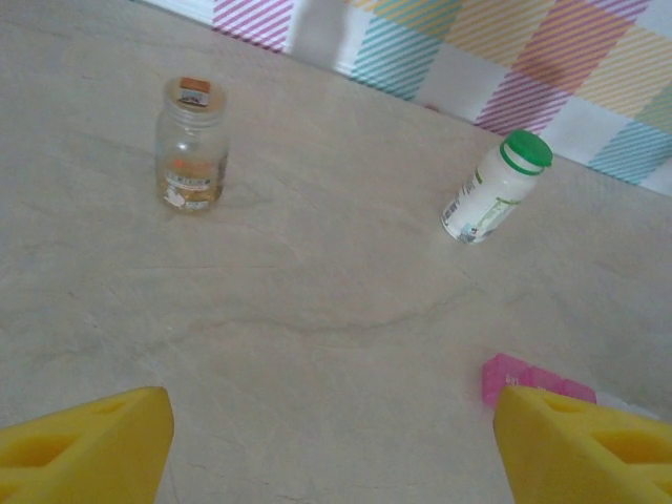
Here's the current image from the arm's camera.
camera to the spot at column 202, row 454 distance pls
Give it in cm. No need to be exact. 23 centimeters from the camera.
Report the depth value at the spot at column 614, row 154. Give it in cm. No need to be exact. Maybe 55 centimeters.
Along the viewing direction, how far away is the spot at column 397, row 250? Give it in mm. I'd say 368 millimeters.
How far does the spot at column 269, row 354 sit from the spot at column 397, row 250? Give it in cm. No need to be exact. Just about 15 centimeters.
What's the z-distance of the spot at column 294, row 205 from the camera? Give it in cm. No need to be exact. About 36 centimeters.
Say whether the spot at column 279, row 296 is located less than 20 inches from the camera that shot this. Yes
